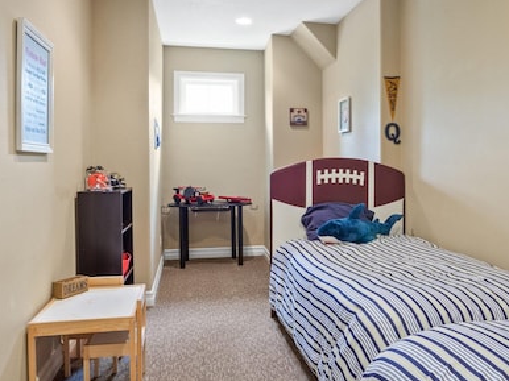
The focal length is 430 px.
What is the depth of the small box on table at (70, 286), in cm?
230.1
